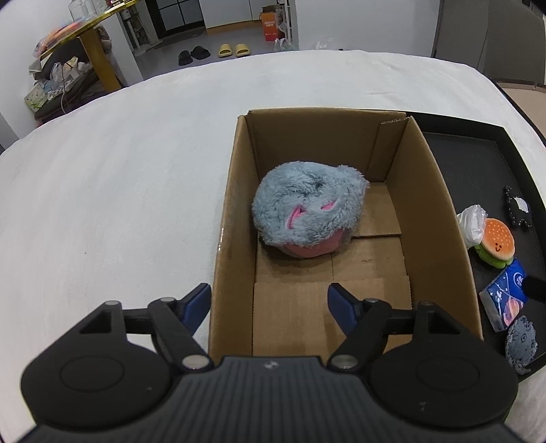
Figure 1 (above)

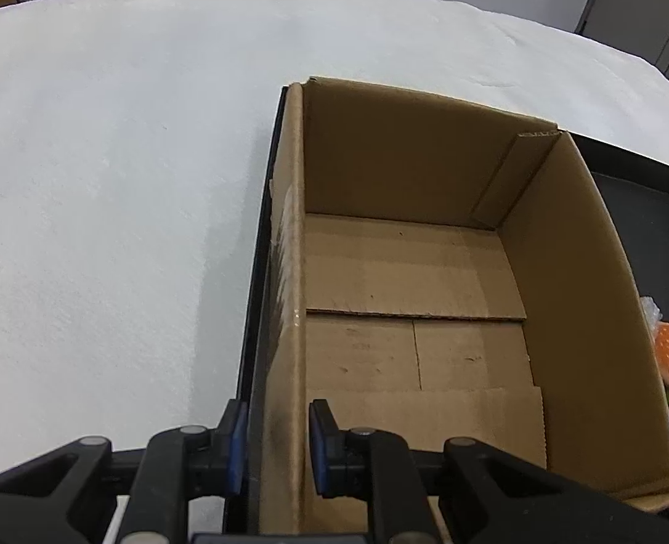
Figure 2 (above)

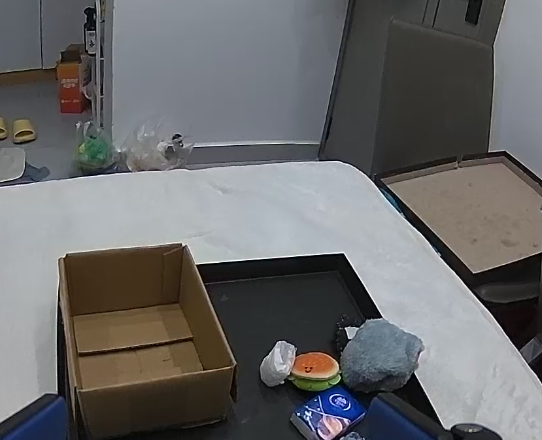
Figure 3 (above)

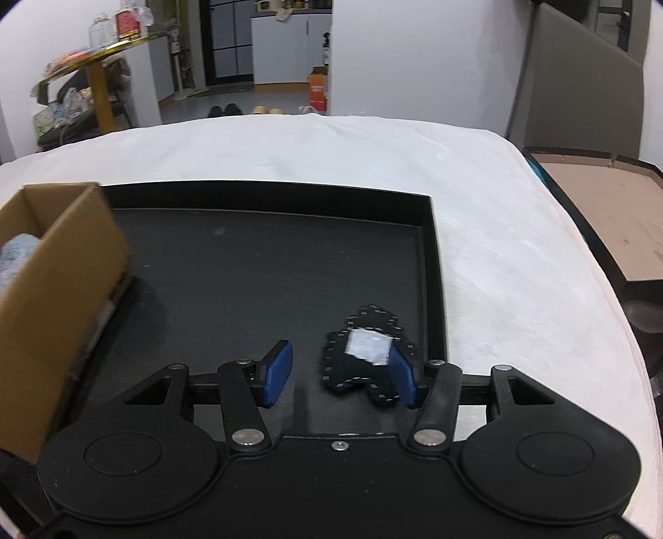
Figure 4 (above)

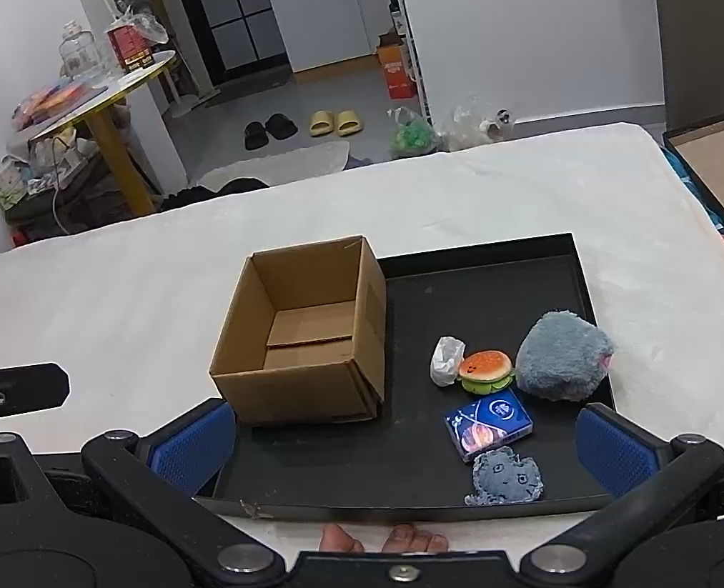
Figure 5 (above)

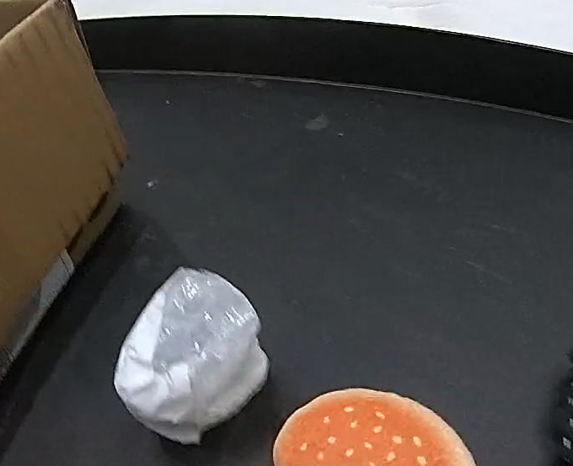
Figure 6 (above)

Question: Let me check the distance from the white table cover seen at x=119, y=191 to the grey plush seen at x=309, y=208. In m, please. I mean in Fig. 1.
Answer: 0.287

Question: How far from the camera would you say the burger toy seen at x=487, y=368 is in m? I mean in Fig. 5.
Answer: 0.494

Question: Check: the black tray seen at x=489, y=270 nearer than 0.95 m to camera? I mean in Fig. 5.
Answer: yes

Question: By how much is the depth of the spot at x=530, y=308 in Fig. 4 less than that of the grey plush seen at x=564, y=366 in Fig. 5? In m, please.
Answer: 0.225

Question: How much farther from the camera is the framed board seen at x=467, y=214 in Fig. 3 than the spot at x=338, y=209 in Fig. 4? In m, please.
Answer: 0.659

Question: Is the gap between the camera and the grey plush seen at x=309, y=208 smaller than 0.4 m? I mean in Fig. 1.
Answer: yes

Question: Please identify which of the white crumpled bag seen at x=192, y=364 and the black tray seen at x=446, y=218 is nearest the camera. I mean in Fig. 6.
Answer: white crumpled bag

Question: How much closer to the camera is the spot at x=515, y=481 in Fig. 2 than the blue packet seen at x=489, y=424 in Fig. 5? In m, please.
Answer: 0.380

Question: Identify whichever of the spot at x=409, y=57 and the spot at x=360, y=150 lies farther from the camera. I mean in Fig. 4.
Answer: spot at x=409, y=57

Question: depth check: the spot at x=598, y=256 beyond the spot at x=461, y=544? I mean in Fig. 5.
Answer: yes

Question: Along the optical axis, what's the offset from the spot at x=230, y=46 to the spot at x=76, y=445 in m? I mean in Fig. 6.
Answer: -0.128

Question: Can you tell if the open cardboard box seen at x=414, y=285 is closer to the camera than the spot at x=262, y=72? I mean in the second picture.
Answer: yes

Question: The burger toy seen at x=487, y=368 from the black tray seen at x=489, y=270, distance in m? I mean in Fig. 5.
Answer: 0.203

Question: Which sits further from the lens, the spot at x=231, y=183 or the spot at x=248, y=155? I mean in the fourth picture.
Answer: spot at x=248, y=155

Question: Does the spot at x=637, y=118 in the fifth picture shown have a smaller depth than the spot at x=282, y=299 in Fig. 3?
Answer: no

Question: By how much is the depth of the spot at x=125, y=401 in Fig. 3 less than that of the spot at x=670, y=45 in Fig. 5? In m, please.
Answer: 0.342

